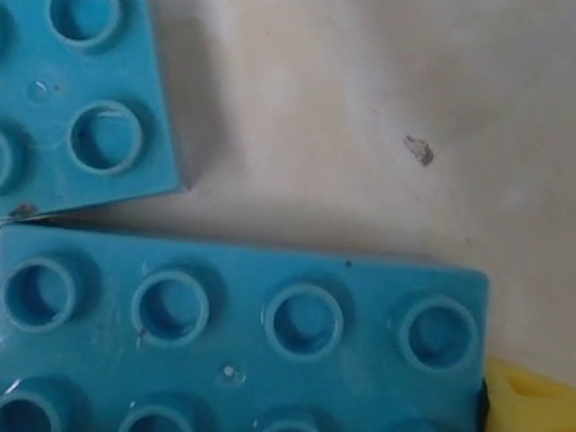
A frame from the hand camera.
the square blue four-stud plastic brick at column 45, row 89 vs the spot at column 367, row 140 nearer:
The square blue four-stud plastic brick at column 45, row 89
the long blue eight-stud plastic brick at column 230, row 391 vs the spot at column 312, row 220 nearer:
The long blue eight-stud plastic brick at column 230, row 391
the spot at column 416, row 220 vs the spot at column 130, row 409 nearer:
The spot at column 130, row 409
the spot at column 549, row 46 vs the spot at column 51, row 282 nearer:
The spot at column 51, row 282
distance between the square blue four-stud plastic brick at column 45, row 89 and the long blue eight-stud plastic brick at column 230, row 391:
4 centimetres
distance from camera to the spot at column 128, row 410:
8 centimetres
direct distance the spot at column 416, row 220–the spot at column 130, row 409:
5 centimetres
